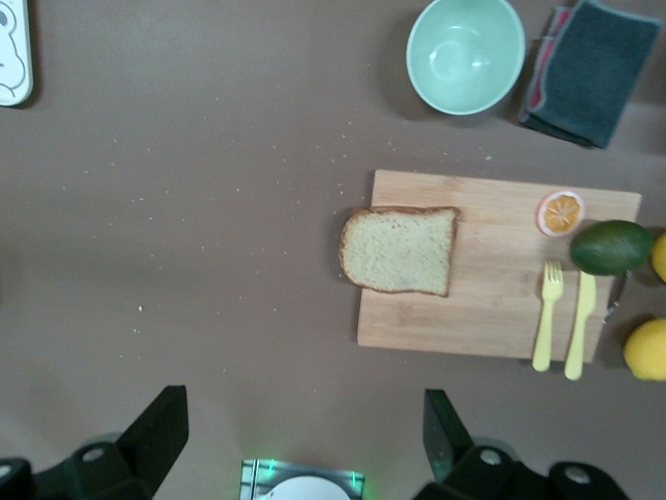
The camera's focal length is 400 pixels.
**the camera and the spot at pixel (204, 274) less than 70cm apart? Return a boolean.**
true

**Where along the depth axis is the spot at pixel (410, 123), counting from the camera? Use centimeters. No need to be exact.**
The spot at pixel (410, 123) sits about 49cm away.

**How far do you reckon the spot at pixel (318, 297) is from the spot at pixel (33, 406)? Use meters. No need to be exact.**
Around 0.48m.

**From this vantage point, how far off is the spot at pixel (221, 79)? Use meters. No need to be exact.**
Approximately 0.47m.

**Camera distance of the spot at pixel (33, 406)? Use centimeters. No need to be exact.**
About 61cm.

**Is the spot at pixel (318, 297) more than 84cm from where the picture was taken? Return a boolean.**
false

